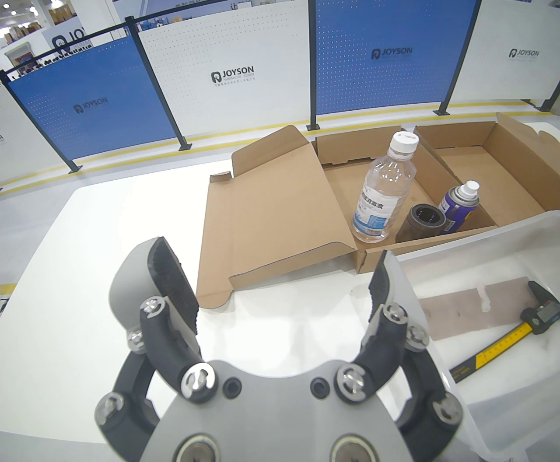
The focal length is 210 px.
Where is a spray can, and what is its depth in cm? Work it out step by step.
Pixel: (461, 199)
Opposite edges: (444, 197), (468, 216)
Span in the image = √((468 − 444)² + (216 − 197)²) = 31 px
Physical span ≈ 4.4 cm
Depth = focal length × physical span / span in the image = 210 × 4.4 / 31 = 29.8 cm
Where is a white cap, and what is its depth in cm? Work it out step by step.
Pixel: (405, 141)
Opposite edges: (398, 157), (408, 131)
Span in the image = √((408 − 398)² + (157 − 131)²) = 28 px
Physical span ≈ 3.2 cm
Depth = focal length × physical span / span in the image = 210 × 3.2 / 28 = 24.0 cm
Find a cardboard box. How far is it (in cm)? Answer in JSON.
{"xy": [285, 211], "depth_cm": 39.1}
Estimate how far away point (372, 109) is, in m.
2.205
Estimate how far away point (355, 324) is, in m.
0.301
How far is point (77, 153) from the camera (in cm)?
236.7
